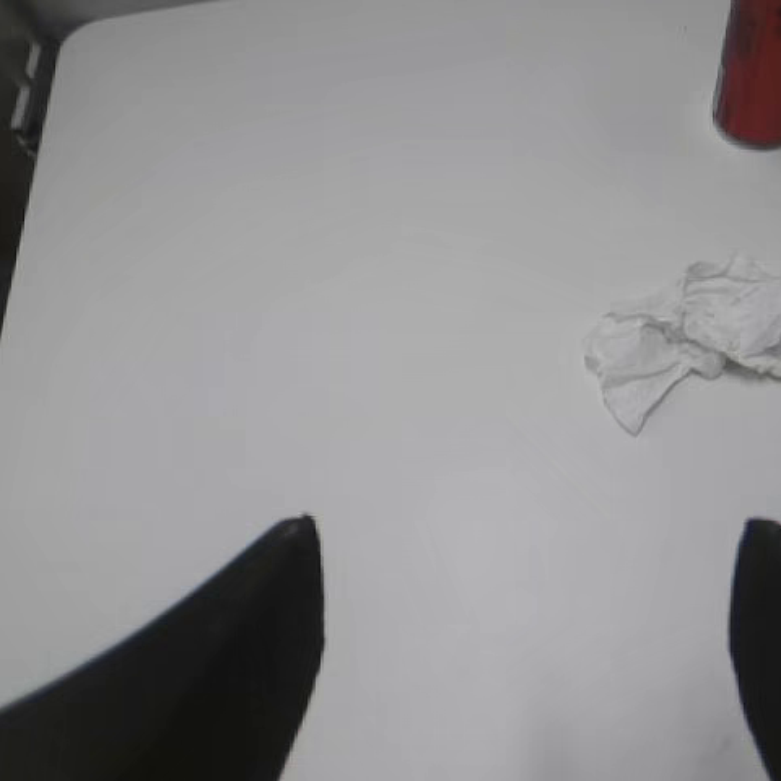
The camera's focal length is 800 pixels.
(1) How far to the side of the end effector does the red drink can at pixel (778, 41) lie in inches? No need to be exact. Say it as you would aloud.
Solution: Right: five inches
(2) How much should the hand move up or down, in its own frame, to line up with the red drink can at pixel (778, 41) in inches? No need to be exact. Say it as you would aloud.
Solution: Up: three inches
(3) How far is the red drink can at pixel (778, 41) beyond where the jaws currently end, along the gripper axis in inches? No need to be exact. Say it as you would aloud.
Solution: Thirteen inches
